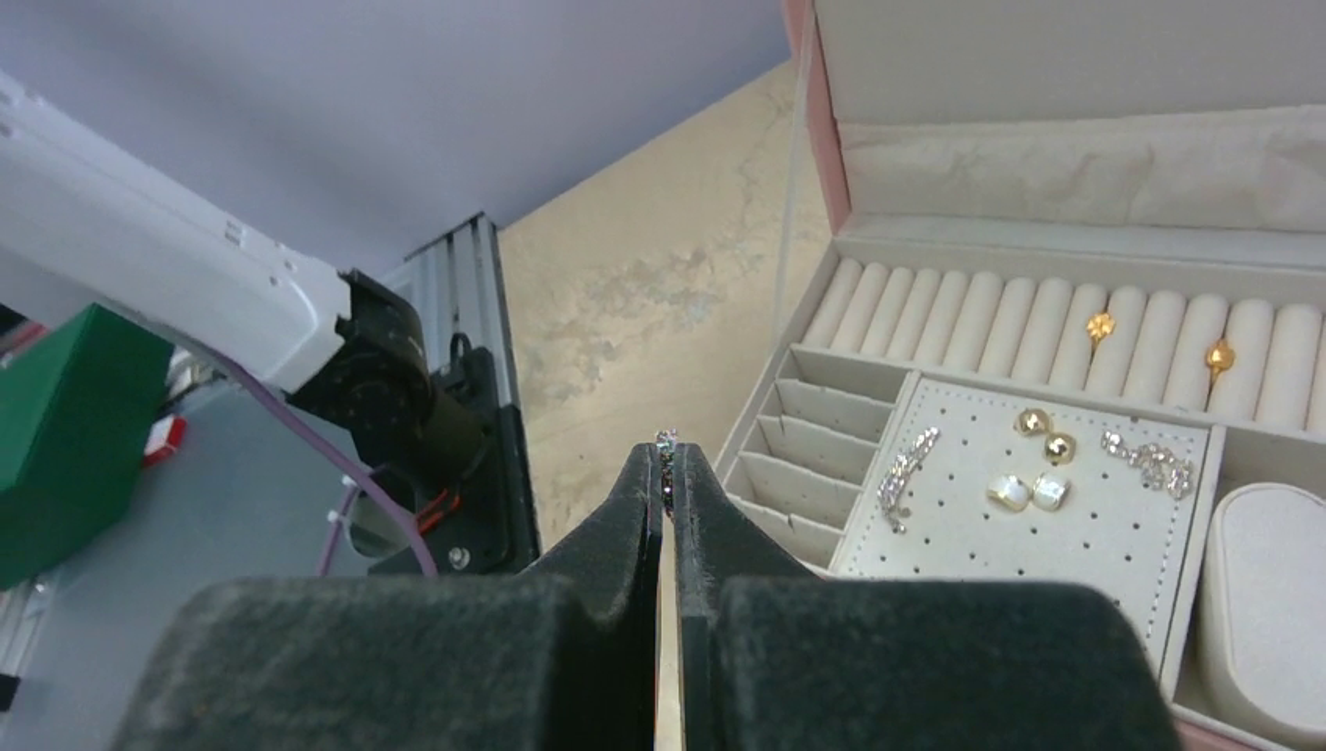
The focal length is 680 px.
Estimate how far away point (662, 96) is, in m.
0.64
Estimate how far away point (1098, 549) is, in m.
0.23
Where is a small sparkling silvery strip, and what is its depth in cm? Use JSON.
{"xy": [909, 460], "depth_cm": 27.1}
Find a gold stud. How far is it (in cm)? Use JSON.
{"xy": [1060, 445], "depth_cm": 25.1}
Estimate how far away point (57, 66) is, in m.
0.50
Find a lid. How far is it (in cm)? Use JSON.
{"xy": [1046, 110], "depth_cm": 26.9}
